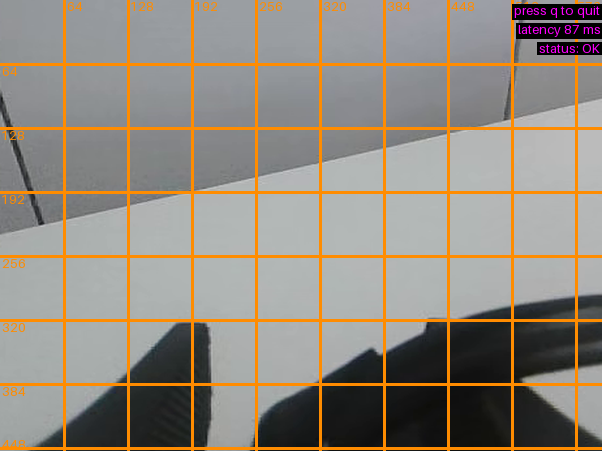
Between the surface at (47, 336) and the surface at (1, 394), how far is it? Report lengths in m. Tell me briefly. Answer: Approximately 0.035 m.
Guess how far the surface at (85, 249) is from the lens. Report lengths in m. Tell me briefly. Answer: Close to 0.419 m.
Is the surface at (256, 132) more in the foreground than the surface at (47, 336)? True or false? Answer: False
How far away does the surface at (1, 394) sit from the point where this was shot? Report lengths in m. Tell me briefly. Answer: The depth is 0.339 m.
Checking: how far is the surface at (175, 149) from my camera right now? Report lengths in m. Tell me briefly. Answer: Depth: 0.597 m.
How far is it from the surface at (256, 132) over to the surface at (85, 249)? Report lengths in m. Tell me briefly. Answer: I get 0.222 m.
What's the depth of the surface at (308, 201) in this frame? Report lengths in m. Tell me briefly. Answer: 0.439 m.
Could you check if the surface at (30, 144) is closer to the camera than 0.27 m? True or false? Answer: False
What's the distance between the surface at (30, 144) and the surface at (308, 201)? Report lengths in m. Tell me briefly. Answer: The distance is about 0.228 m.
